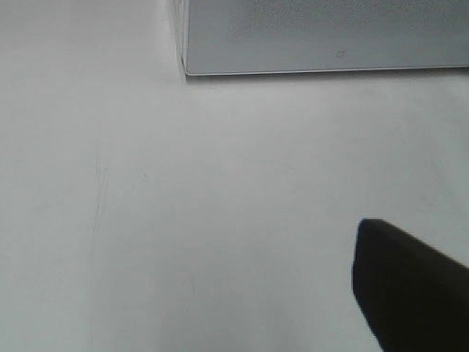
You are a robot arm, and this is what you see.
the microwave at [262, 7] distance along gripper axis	37.6 centimetres
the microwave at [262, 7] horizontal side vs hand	Right
